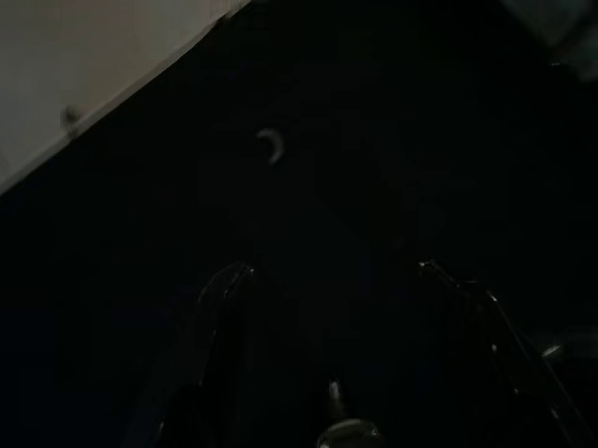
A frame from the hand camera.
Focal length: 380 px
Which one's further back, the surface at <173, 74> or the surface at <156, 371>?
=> My answer is the surface at <173, 74>.
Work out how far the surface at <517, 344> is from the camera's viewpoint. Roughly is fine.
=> The surface at <517, 344> sits about 7cm away.
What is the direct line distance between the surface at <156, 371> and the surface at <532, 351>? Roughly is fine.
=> Roughly 7cm in a straight line.
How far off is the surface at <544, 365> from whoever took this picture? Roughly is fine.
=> Around 7cm.
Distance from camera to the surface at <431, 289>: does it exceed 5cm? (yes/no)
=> Yes.
